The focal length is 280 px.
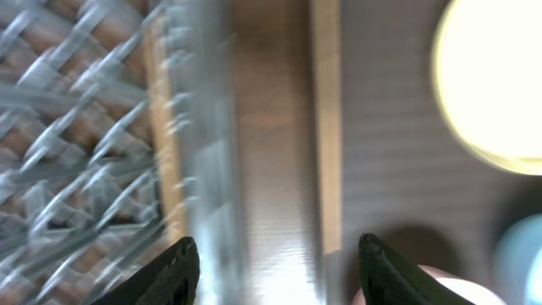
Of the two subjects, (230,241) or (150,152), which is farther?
(230,241)

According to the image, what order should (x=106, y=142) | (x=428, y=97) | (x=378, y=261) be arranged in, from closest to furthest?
(x=378, y=261)
(x=106, y=142)
(x=428, y=97)

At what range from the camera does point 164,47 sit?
0.728 ft

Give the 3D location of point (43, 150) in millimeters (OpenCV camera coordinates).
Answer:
(-185, -2, 219)

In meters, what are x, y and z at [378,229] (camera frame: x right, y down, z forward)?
(0.094, 0.068, 0.246)

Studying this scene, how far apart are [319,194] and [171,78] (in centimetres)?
15.9

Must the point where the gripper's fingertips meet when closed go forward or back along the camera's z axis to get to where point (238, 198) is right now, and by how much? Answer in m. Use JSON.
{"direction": "forward", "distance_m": 0.148}

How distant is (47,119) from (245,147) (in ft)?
0.532

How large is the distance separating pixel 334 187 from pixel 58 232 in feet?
0.767

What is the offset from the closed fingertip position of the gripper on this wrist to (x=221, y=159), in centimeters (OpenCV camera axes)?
(-4.4, -2.8, 14.5)

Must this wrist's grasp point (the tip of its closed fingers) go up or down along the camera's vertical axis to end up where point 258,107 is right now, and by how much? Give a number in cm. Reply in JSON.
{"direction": "up", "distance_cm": 7.4}

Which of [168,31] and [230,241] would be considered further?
[230,241]

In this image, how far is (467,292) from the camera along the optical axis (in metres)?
0.207

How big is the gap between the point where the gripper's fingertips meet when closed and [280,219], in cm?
15.2

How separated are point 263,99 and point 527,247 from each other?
263mm

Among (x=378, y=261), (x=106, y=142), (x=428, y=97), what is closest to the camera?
(x=378, y=261)

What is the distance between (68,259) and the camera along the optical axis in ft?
0.745

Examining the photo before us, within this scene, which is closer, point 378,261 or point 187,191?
point 378,261

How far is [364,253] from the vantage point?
0.079 m

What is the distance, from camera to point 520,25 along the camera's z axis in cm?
23.5

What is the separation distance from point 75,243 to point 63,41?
0.166 metres

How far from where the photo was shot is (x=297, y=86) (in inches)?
9.37

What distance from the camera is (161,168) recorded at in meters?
0.224

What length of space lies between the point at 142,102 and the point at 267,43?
0.115 meters

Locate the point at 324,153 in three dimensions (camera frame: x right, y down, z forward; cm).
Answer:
(4.5, 0.0, 24.0)

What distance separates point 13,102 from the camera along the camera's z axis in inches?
8.42

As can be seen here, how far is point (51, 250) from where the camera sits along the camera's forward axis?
0.735ft
